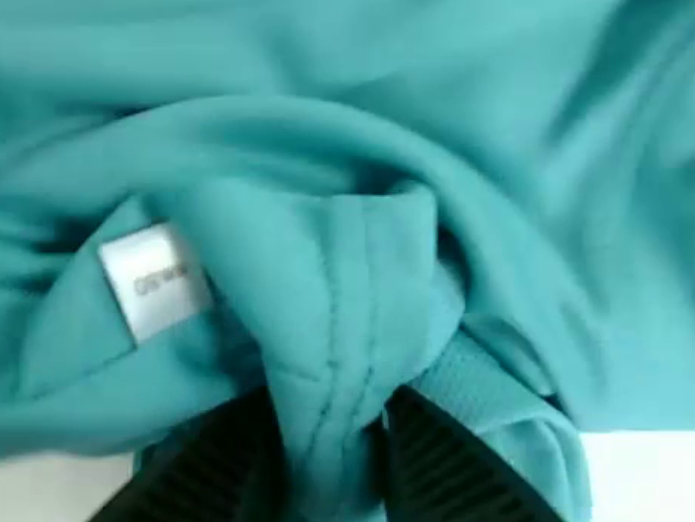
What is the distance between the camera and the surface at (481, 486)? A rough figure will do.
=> approximately 9 cm
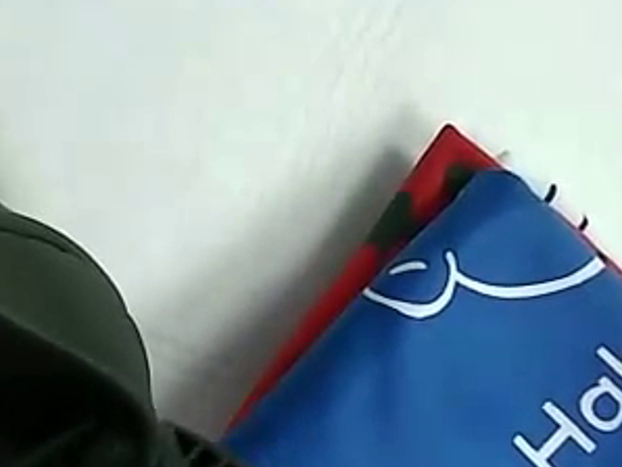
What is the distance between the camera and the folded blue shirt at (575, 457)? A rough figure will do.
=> approximately 28 cm
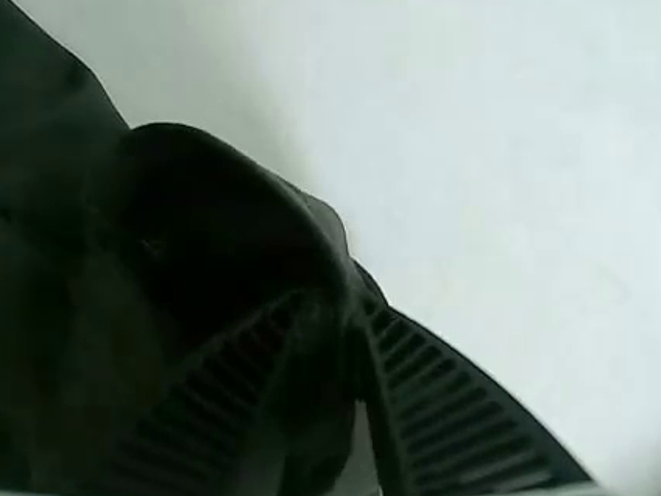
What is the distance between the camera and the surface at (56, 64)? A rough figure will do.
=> approximately 22 cm
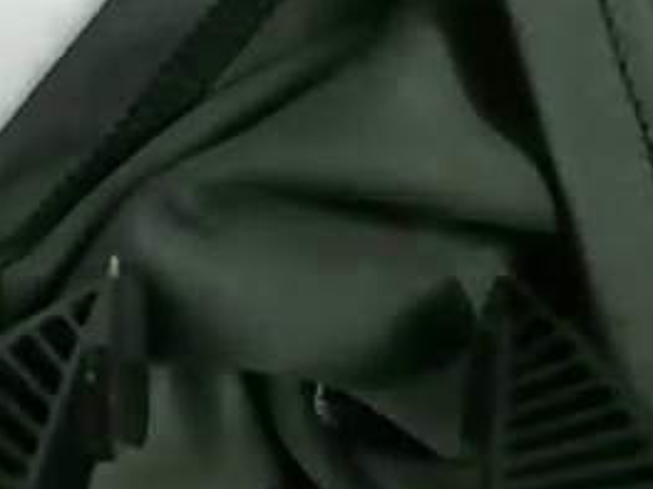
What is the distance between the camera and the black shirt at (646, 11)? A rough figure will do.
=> approximately 12 cm
